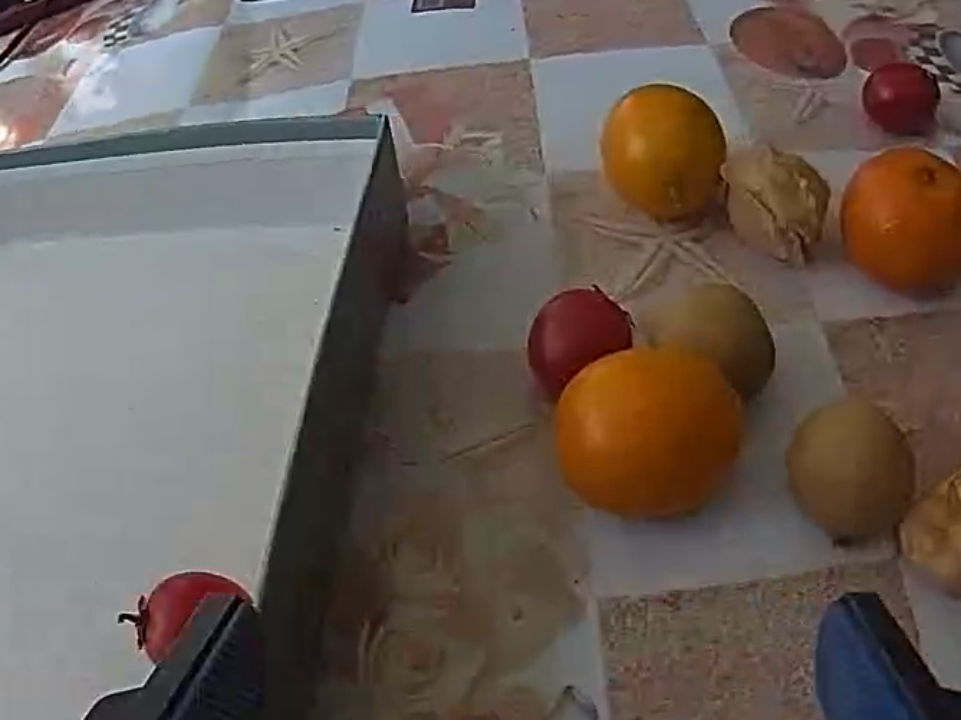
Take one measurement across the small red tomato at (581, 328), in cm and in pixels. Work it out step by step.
Actual size ~ 2.3 cm
Edges: (530, 366), (615, 304)
Size in pixels = sqrt((615 - 530)**2 + (366 - 304)**2) = 105 px
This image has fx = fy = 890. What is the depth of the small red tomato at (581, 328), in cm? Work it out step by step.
Depth = focal length * actual size / size in pixels = 890 * 2.3 / 105 = 19.5 cm
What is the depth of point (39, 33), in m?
0.364
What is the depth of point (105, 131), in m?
0.293
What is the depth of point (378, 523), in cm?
18.5
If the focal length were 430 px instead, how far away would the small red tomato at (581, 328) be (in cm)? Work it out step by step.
Depth = focal length * actual size / size in pixels = 430 * 2.3 / 105 = 9.4 cm
